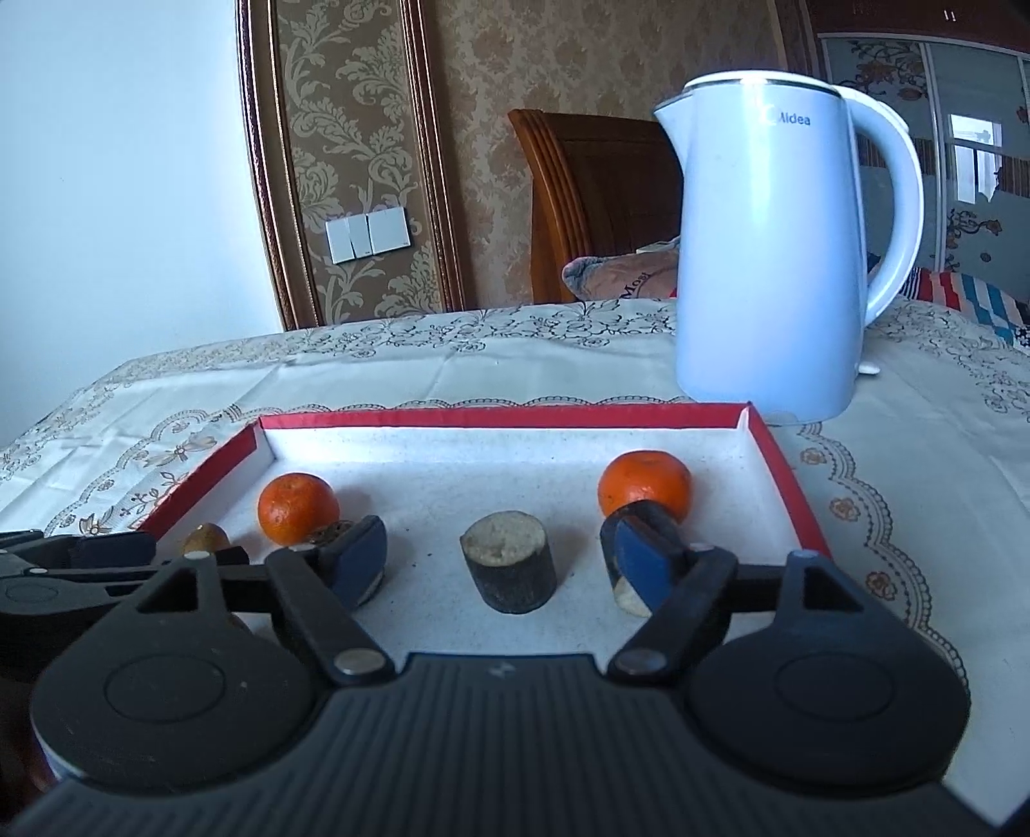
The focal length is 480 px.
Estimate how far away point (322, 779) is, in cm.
3.5
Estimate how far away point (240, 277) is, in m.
0.85
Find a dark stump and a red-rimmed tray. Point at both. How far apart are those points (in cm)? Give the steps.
Dark stump: at (509, 570), depth ≈ 16.6 cm
Red-rimmed tray: at (783, 473), depth ≈ 18.9 cm
Difference in the image plane ≈ 12.8 cm
Depth difference = 18.9 − 16.6 = 2.3 cm
Straight-line distance = √(difference in the image plane² + depth difference²) = √(12.8² + 2.3²) = 13.0 cm
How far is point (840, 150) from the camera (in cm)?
21.3
